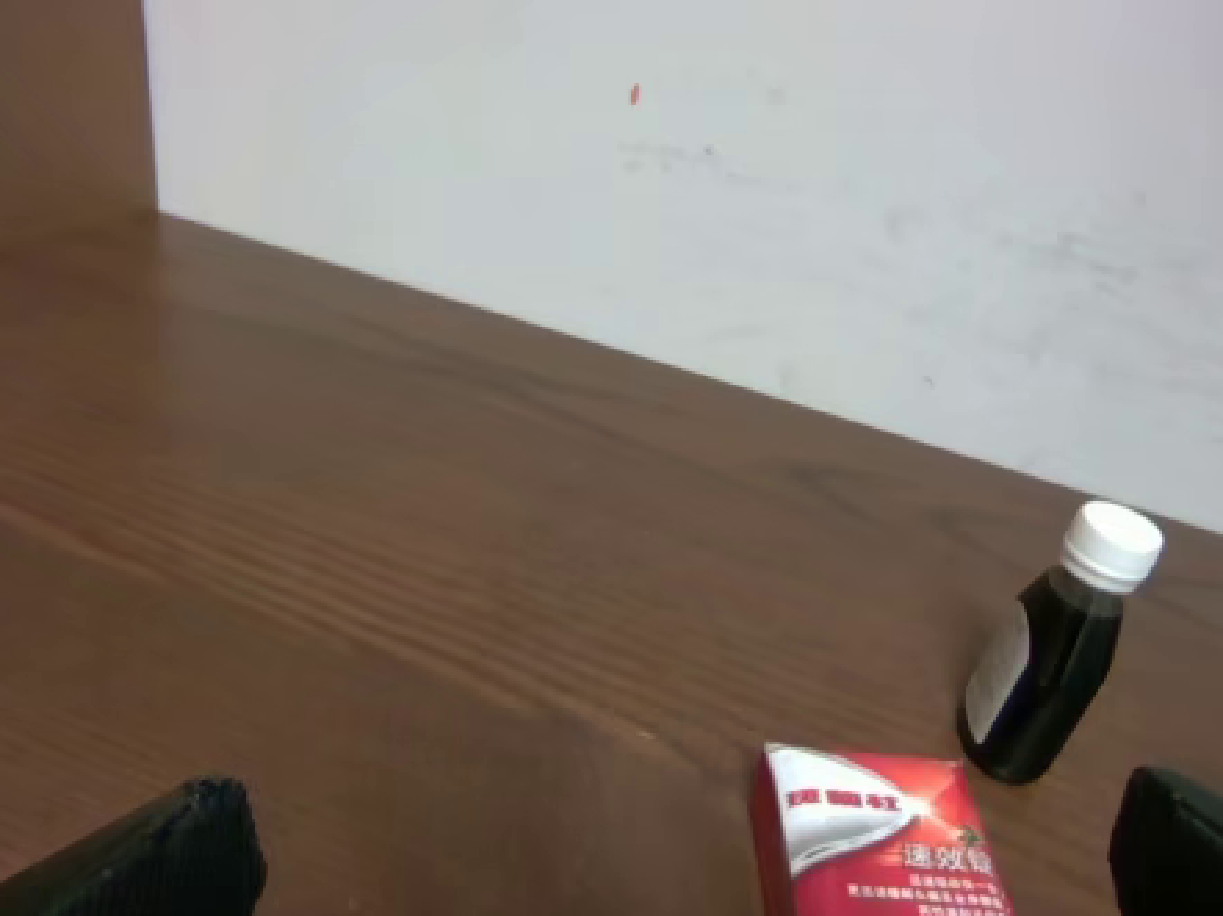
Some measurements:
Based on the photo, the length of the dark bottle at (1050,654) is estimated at 11.4 centimeters.
